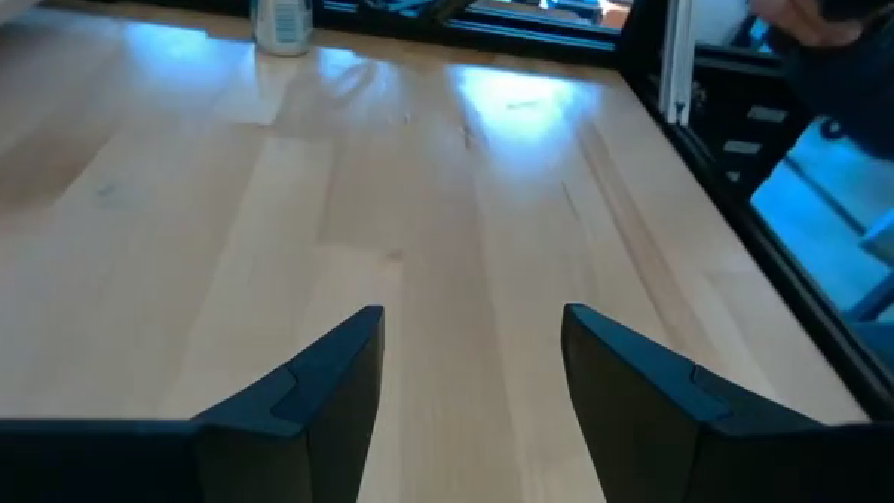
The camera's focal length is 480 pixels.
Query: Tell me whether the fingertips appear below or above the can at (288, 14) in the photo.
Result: below
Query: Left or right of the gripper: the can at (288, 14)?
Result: left
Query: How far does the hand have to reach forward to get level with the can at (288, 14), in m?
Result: 0.331m
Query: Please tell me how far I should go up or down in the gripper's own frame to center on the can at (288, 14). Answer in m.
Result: up 0.096m
